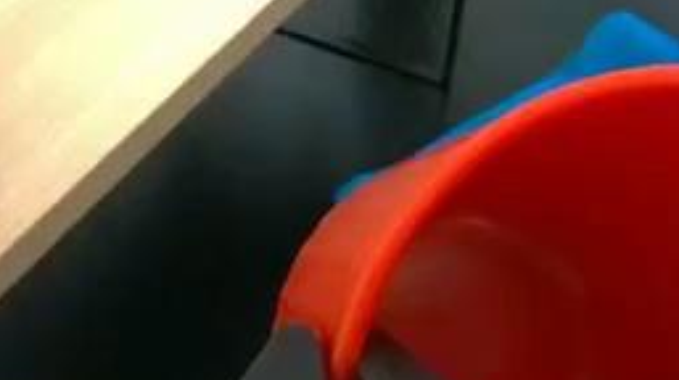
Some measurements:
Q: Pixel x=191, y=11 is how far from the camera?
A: I'd say 27.4 cm.
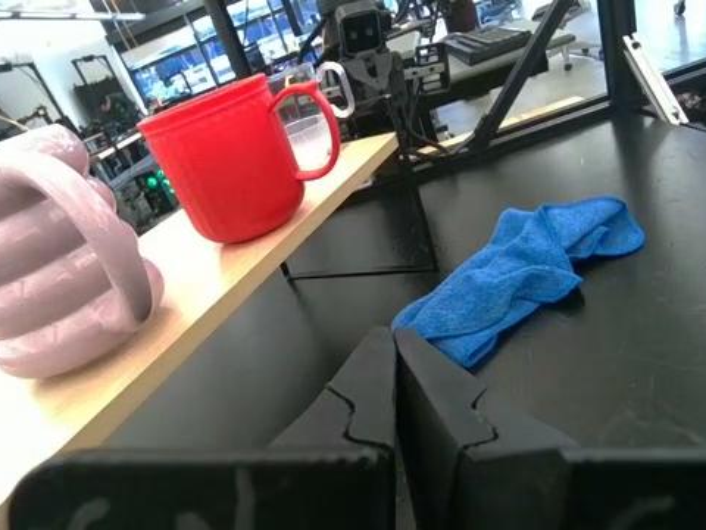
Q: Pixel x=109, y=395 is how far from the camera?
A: I'd say 20.6 cm.
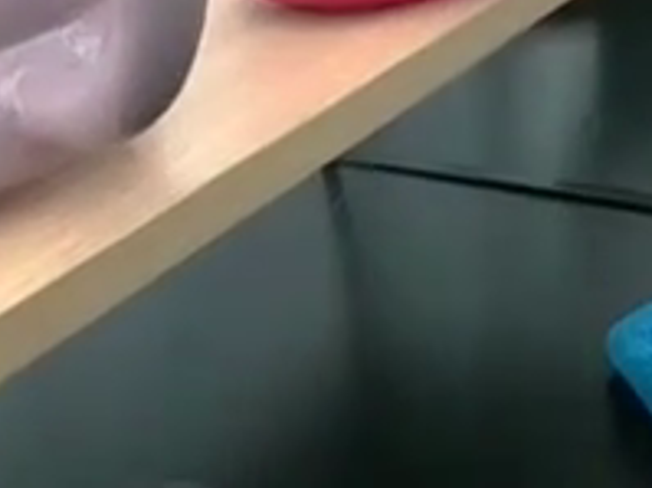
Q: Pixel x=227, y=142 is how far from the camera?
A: I'd say 22.0 cm.
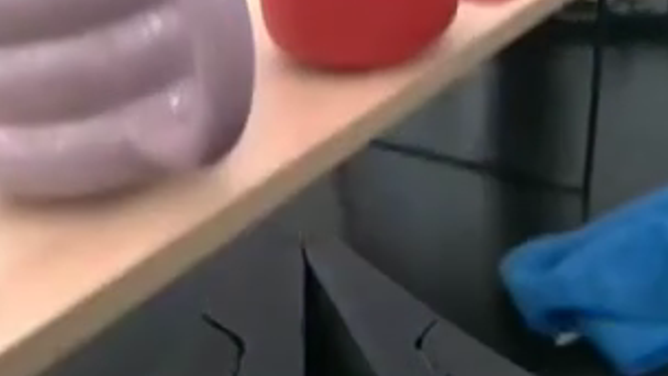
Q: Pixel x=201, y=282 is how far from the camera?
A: I'd say 42.2 cm.
